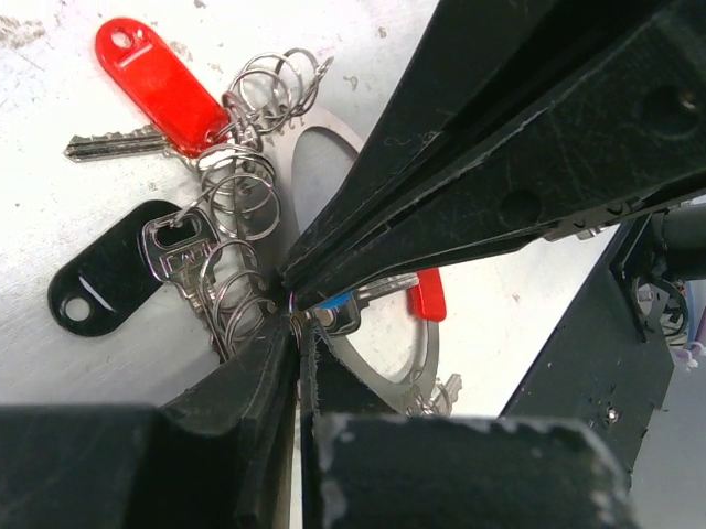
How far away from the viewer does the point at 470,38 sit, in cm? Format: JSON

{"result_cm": 9.3}

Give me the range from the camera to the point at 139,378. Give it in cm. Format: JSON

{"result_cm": 13.2}

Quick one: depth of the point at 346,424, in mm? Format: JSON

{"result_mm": 32}

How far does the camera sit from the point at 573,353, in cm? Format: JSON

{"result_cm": 31.1}

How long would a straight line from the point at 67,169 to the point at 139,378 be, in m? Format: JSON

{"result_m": 0.062}

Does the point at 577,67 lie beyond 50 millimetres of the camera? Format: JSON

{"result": true}

